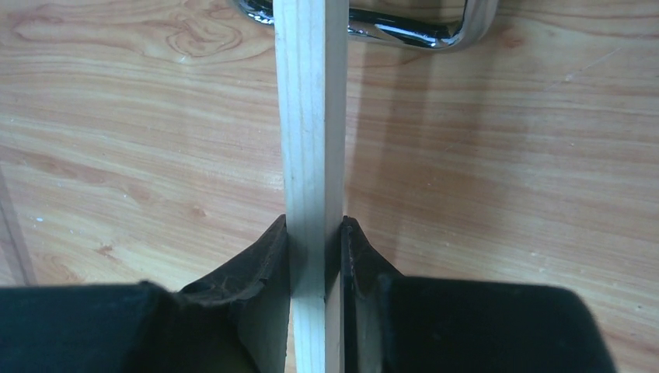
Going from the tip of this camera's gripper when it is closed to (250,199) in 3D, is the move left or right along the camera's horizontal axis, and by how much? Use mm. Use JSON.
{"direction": "left", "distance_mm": 36}

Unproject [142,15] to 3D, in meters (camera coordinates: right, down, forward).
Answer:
(-0.096, -0.089, 0.173)

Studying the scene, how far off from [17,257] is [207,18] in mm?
317

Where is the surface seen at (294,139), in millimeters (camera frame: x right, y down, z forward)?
(-9, -13, 99)

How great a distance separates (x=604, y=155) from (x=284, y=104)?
11.8 centimetres

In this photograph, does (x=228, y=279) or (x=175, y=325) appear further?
(x=228, y=279)

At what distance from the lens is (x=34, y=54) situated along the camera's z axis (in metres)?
0.212

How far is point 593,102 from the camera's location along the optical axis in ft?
0.385

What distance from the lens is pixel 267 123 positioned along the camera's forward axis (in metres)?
0.168

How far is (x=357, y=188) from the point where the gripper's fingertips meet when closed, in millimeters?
29

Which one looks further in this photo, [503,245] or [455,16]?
[503,245]

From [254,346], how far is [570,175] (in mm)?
129

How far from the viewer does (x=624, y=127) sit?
0.116m

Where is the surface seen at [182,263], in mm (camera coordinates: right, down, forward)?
(-99, 54, 227)

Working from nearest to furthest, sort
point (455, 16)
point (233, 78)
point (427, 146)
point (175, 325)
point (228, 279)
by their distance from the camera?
point (175, 325)
point (228, 279)
point (455, 16)
point (427, 146)
point (233, 78)

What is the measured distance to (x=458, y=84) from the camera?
0.131 metres

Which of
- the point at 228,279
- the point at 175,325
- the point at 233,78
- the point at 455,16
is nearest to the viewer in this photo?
the point at 175,325

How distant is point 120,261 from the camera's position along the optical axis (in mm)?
253

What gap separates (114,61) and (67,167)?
0.328 ft

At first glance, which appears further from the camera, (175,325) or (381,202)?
(381,202)

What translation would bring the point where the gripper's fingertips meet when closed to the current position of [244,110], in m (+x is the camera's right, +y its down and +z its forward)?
(-0.036, -0.056, 0.021)

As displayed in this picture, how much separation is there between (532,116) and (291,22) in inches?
3.84

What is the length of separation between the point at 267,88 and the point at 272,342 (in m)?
0.113

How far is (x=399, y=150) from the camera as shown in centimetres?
14.8

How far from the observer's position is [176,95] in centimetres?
18.3

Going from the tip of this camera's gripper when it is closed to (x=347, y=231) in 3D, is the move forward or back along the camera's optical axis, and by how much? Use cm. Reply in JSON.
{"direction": "back", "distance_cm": 3.0}

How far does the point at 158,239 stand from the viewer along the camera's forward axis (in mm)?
229
